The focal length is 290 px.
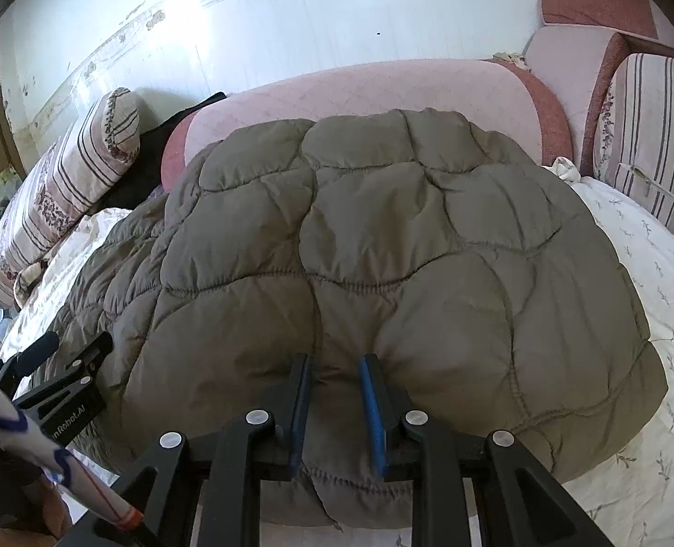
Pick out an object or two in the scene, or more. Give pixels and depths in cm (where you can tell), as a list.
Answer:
- tiled wall (244, 36)
- quilted olive jacket (385, 265): 15.0 cm
- pink cushion (591, 8)
- white striped sleeve (35, 452)

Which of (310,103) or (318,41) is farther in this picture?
(318,41)

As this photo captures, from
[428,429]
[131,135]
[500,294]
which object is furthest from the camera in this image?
[131,135]

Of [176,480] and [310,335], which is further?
[310,335]

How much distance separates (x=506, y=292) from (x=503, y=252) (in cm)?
2.6

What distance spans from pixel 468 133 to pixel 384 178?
111 mm

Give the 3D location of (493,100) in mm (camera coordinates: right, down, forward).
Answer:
(262, -295, 367)

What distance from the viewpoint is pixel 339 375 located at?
0.123 meters

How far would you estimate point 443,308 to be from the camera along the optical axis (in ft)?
0.432

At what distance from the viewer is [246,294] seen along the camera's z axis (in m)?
0.141

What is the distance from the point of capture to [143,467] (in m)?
0.048

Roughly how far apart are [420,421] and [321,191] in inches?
6.24

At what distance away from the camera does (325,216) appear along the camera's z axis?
176mm

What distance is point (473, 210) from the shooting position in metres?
0.164

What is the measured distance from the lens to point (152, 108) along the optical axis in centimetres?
61.0

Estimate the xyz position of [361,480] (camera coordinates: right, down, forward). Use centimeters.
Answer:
(1.0, 8.1, 9.1)

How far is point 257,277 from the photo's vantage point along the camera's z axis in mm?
148

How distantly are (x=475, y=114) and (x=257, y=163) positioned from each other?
37.2 centimetres
